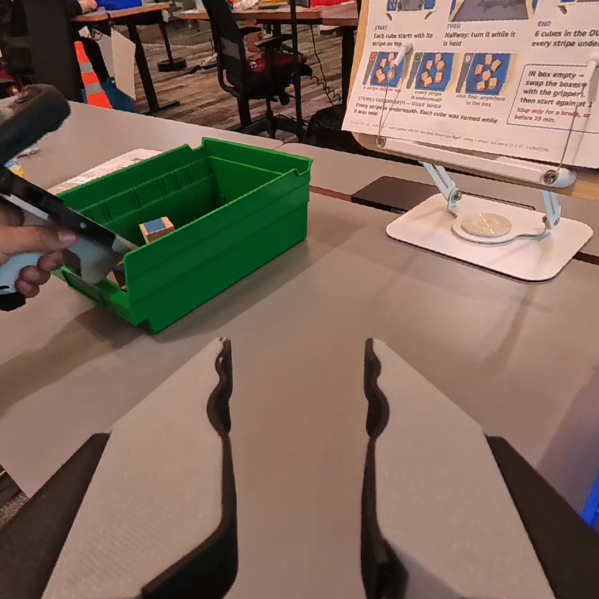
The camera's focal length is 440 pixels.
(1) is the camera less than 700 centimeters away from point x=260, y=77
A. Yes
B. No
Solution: A. Yes
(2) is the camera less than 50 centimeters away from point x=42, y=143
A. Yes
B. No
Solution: B. No
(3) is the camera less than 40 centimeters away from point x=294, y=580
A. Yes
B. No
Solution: A. Yes
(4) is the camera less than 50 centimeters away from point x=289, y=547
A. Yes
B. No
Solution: A. Yes
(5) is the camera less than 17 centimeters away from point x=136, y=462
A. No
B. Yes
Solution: B. Yes
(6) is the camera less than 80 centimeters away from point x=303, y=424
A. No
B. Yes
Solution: B. Yes
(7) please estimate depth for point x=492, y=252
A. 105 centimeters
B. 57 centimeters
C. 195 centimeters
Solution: B. 57 centimeters
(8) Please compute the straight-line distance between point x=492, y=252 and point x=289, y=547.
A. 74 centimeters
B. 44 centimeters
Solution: B. 44 centimeters
